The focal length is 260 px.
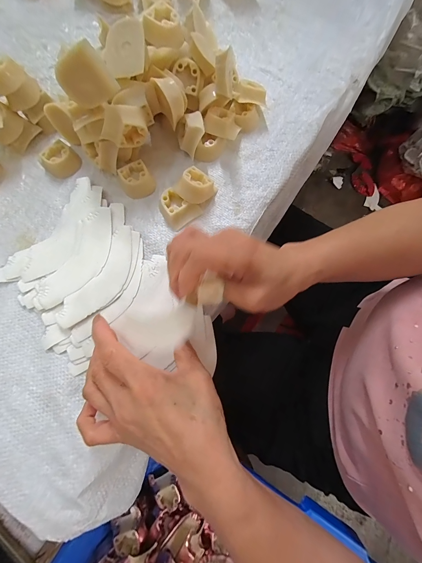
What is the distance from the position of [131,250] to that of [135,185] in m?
0.07

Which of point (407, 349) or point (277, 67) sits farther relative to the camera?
point (277, 67)

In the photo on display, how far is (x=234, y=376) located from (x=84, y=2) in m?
0.59

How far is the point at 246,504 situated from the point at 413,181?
1281 mm

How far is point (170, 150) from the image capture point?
0.32 metres

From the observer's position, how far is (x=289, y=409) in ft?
1.22

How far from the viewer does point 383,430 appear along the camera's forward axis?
21.3cm

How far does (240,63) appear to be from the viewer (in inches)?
13.43

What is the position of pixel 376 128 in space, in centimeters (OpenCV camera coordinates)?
(69.1, -64.0, 107.4)

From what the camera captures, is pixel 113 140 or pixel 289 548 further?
pixel 113 140

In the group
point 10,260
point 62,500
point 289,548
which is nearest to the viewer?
point 289,548

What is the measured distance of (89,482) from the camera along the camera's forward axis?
22.4 cm

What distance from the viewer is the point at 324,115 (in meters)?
0.33

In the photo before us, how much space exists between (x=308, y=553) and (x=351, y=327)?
224 mm

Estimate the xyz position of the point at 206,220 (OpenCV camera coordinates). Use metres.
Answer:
(-0.005, -0.069, 0.289)

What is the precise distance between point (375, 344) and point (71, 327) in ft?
1.00

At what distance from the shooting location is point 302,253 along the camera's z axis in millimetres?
221

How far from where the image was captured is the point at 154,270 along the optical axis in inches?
10.44

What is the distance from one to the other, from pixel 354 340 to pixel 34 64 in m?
0.54

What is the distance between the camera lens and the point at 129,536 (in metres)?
0.32

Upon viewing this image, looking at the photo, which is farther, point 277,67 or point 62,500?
point 277,67

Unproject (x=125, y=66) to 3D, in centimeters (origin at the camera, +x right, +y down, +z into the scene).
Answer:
(-7.9, -19.9, 23.7)

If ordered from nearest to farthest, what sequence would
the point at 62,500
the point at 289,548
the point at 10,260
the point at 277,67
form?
the point at 289,548, the point at 62,500, the point at 10,260, the point at 277,67
